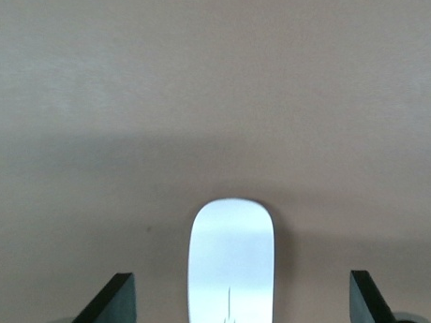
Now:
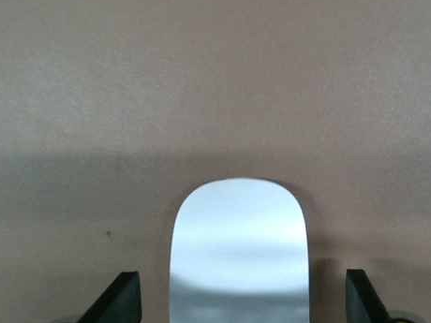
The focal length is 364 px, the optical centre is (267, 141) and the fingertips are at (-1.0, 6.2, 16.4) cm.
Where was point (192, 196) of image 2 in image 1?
[203, 210]
